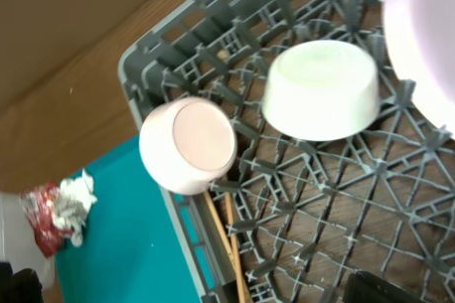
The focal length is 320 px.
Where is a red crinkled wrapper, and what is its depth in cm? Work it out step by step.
Location: (39, 199)
Edges: (37, 186), (59, 247)
Apparent size = √((59 − 37)² + (247 − 186)²) = 65 px
Real size ≈ 12.0 cm
Depth = focal length × real size / apparent size = 320 × 12.0 / 65 = 59.1 cm
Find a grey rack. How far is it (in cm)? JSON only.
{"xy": [385, 202], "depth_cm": 35.1}
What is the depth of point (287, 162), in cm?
39.9
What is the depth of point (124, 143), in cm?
53.2
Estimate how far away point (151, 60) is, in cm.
44.9
